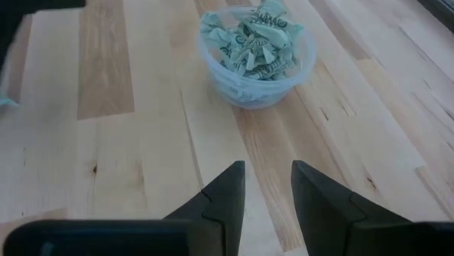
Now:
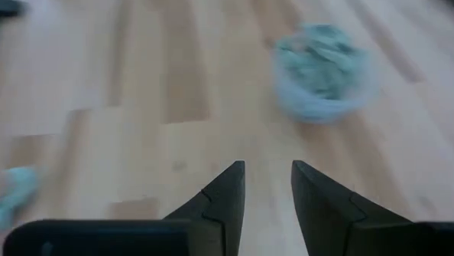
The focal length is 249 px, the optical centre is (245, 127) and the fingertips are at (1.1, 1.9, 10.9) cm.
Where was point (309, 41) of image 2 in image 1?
[243, 15]
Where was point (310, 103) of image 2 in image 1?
[242, 86]
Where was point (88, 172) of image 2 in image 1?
out of view
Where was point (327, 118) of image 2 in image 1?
[265, 101]
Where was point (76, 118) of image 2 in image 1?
out of view
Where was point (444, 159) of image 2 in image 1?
[389, 136]
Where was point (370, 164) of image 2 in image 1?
[314, 145]
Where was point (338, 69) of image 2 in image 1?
[271, 45]
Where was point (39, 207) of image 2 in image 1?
out of view
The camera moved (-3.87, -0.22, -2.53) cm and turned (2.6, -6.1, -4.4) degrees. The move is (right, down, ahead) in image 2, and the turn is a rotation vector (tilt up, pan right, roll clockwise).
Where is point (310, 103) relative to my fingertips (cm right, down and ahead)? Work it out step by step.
In image 1: (242, 86)
Lens distortion: small
With the camera's turn undone = (242, 86) rotated by (-2.6, 6.1, 4.4) degrees = (271, 98)
Shift in x = 271 - 310 = -39 px
Pixels from centre = 271 - 245 = 26 px
Depth = (focal length · move right - pixels from centre · move ahead) / shift = (249 · (-3.87) - 26 · (-2.53)) / (-39) = (-963.63 - (-65.78)) / (-39) = -897.85 / (-39) = 23.0 cm
Right of the camera = (x - centre x) · depth / focal length = (310 - 245) · 23.0 / 249 = 6.0 cm
Down from the camera = (y - centre y) · depth / focal length = (103 - 127) · 23.0 / 249 = -2.2 cm
From the fingertips = (right, down, depth) - fingertips = (6.0, -2.2, 23.0) - (1.1, 1.9, 10.9) = (4.9, -4.1, 12.1) cm
Between the fingers? no
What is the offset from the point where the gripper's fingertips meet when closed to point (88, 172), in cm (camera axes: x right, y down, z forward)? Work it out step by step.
In image 1: out of view, so can't triangulate
Estimated depth ≈ 21.1 cm
Right of the camera ≈ -13.5 cm
Down from the camera ≈ 3.8 cm
From the fingertips = (right, down, depth) - fingertips = (-13.5, 3.8, 21.1) - (1.1, 1.9, 10.9) = (-14.6, 1.9, 10.2) cm
Between the fingers? no
